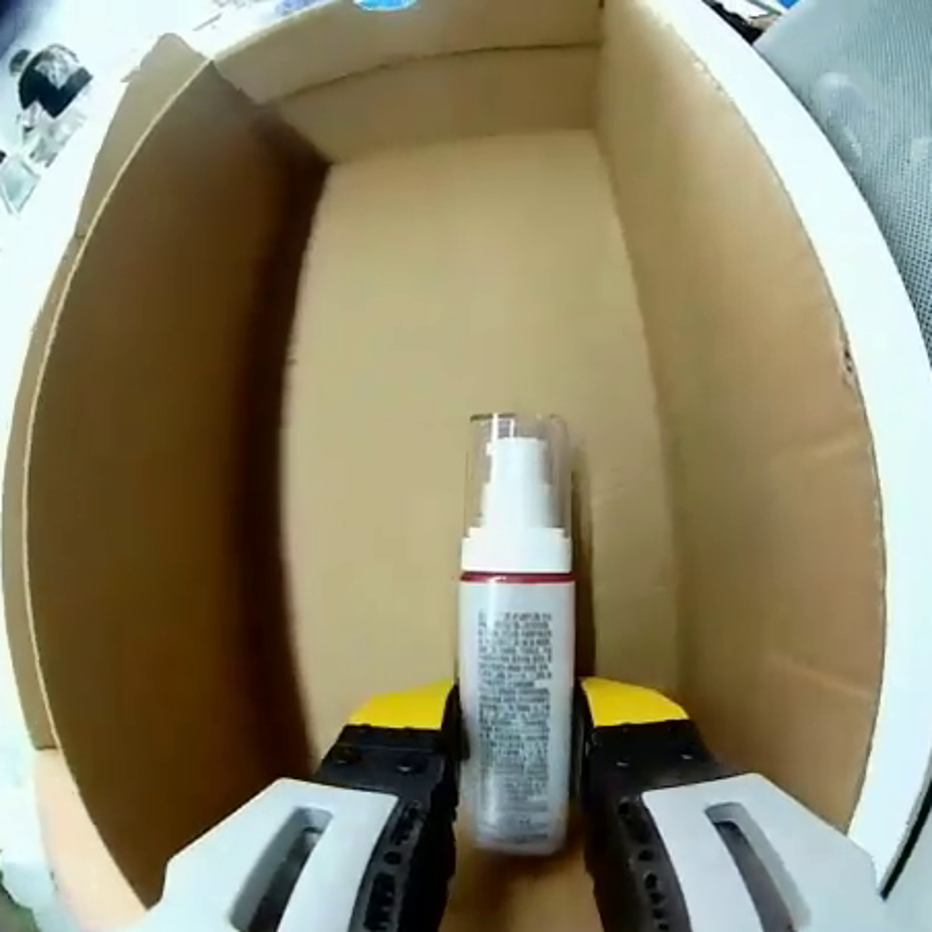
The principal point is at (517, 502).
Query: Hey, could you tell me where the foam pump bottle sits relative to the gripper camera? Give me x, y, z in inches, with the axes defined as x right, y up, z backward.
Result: (0.0, -0.9, -4.1)
